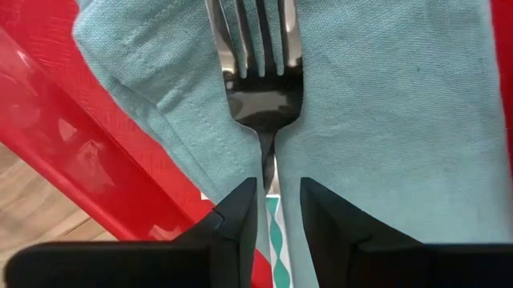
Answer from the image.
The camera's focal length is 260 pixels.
the teal napkin at x=385, y=120 left/right of gripper	Right.
wrist cam up-down from the tool axis to the fork at x=260, y=95	0.040 m up.
sideways move to the fork at x=260, y=95	0.009 m to the left.
the teal napkin at x=385, y=120 depth	0.102 m.
